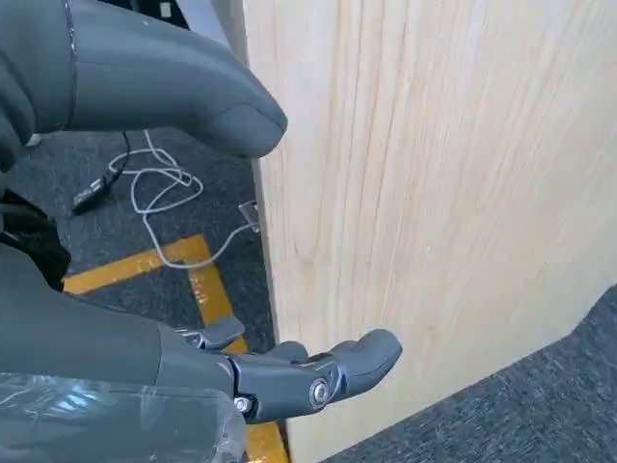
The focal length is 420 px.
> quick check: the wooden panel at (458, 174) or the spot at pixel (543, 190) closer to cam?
wooden panel at (458, 174)
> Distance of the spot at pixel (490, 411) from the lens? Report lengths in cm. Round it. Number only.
74
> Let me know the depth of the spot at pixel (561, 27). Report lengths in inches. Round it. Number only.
11
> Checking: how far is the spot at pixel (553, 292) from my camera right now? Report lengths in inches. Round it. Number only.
25
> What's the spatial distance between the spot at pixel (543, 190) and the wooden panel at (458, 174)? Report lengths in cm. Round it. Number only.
13
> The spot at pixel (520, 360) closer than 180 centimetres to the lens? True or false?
True.
